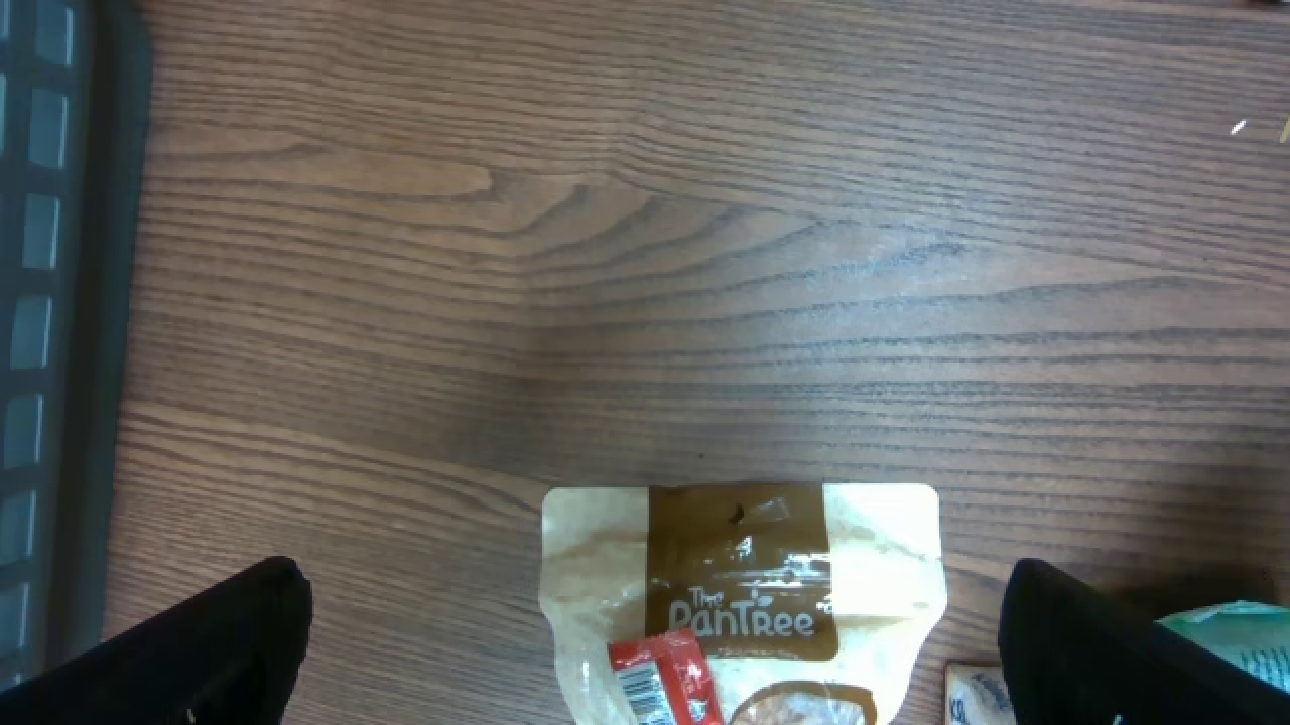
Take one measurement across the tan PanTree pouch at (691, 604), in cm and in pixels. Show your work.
Actual size ≈ 15.5 cm
Opposite edges: (541, 604), (944, 604)
Apparent size = 944 - 541 = 403 px
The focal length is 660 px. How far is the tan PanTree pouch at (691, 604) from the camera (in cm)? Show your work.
Distance = focal length × actual size / apparent size = 660 × 15.5 / 403 = 25.4 cm
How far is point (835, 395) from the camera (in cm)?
25.7
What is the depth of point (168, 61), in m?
0.279
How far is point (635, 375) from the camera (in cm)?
26.5
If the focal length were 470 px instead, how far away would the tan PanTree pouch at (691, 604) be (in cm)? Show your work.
Distance = focal length × actual size / apparent size = 470 × 15.5 / 403 = 18.1 cm
